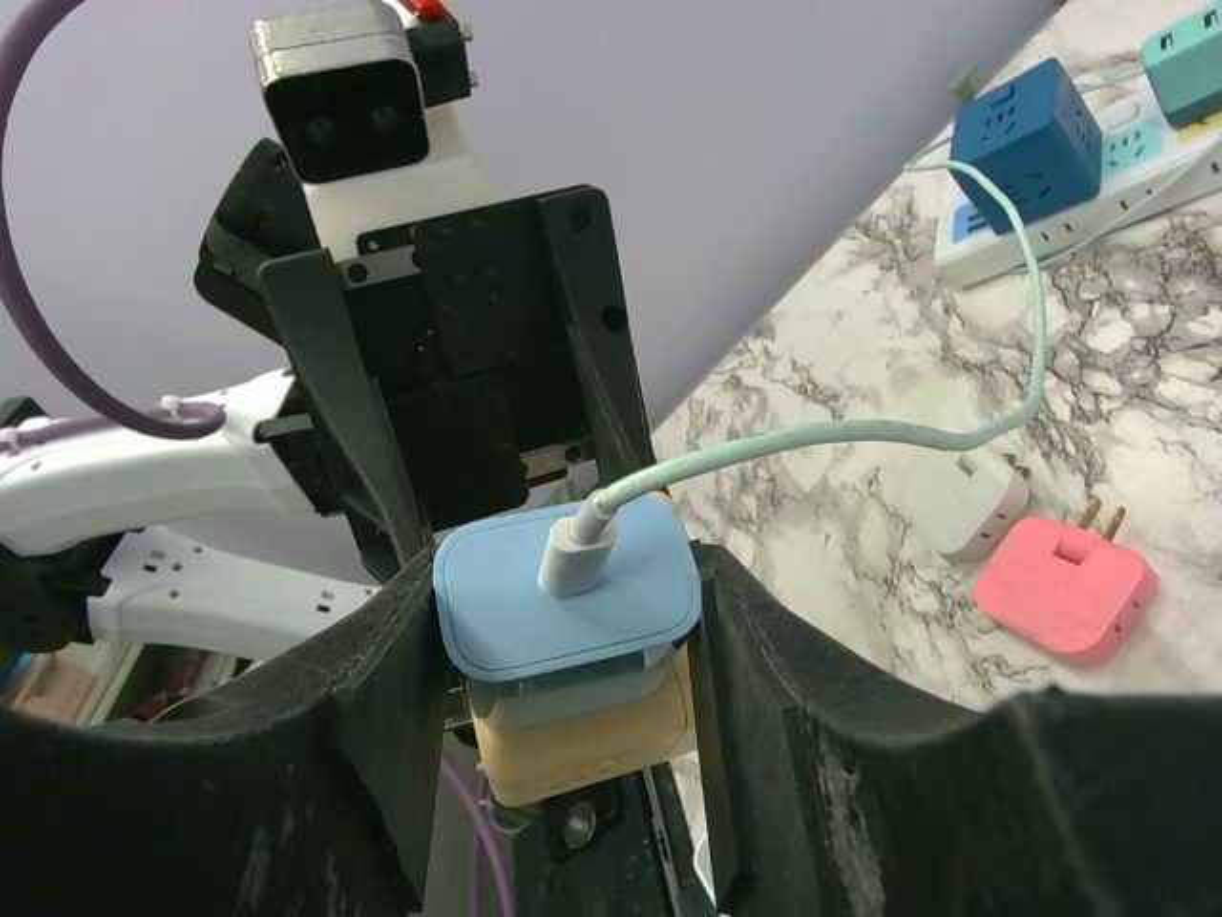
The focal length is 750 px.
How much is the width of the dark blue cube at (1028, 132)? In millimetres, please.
66 mm
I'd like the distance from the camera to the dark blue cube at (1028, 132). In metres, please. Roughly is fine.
0.40 m
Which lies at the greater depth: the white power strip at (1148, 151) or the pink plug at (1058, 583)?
The white power strip
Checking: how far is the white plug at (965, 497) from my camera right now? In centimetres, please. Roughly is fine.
39 cm
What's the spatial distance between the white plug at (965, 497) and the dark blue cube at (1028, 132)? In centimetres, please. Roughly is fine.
20 cm
